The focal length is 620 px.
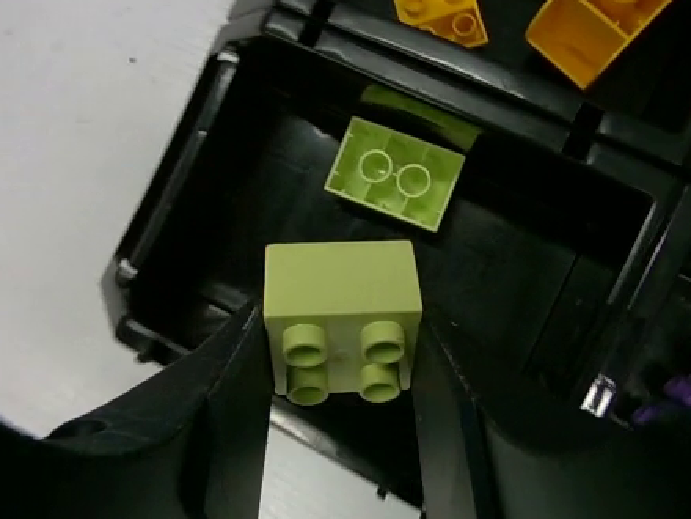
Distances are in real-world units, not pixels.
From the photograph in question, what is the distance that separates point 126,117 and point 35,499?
0.888 feet

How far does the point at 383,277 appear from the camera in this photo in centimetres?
13.5

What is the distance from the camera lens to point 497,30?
257 millimetres

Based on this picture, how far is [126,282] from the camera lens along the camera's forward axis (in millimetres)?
234

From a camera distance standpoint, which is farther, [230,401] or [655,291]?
[655,291]

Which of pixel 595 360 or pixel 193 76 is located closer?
pixel 595 360

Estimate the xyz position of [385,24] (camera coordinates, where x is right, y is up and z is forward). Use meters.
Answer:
(0.013, 0.073, 0.190)

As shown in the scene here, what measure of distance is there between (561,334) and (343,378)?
13.3 centimetres

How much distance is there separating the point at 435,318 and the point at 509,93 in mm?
88

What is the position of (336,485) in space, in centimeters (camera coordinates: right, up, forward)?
(-0.4, -9.4, 26.4)

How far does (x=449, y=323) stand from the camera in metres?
0.12

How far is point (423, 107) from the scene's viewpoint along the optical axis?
198 millimetres

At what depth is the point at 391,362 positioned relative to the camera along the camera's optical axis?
13.5 cm

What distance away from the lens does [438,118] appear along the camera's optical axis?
0.663 feet

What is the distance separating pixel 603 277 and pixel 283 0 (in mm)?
160

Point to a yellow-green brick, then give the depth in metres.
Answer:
[343,320], 0.131 metres

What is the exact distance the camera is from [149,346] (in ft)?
0.65

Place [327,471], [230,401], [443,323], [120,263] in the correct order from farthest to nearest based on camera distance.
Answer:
[327,471] → [120,263] → [443,323] → [230,401]
